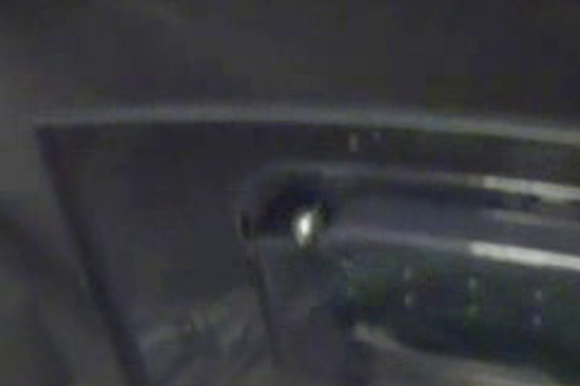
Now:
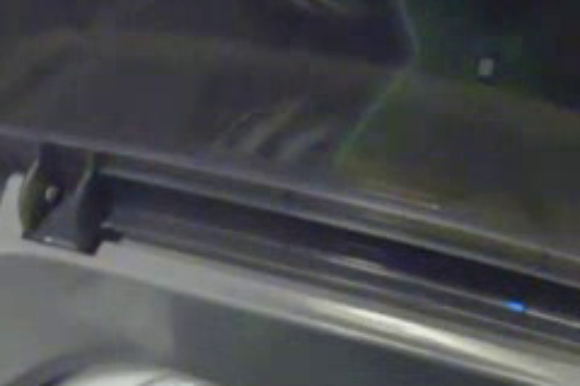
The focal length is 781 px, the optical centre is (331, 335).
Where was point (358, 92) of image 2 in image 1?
out of view
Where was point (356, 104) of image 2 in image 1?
out of view
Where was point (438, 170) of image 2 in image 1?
out of view
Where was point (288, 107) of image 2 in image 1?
out of view
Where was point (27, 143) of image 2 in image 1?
out of view
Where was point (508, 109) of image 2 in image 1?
out of view
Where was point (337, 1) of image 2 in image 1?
out of view
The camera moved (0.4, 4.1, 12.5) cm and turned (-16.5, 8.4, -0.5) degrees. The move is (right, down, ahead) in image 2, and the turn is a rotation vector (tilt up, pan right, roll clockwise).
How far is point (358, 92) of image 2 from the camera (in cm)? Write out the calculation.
Match in image 1: out of view, so can't triangulate
Depth ≈ 18.9 cm
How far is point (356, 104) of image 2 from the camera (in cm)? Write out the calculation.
Match in image 1: out of view, so can't triangulate
Depth ≈ 19.3 cm
